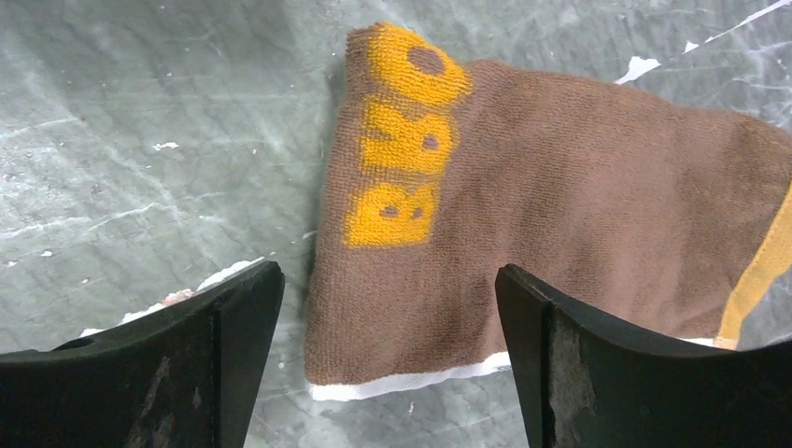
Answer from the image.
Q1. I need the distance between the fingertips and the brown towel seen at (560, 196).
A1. ~0.082 m

